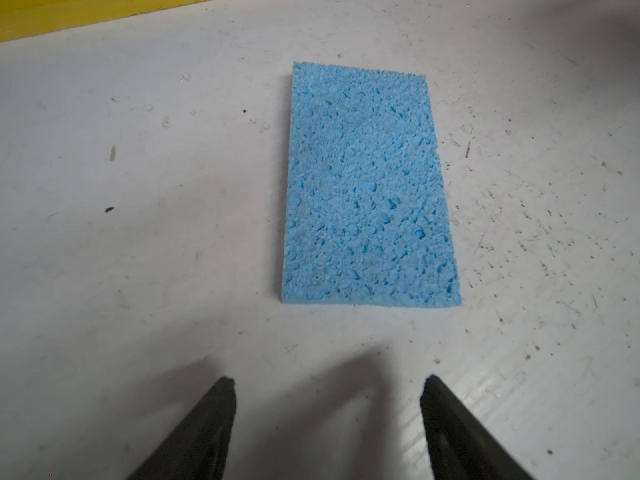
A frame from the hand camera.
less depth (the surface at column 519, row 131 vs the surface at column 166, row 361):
surface at column 166, row 361
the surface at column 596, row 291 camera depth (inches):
5.2
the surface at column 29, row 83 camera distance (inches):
5.7
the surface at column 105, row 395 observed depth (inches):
4.1
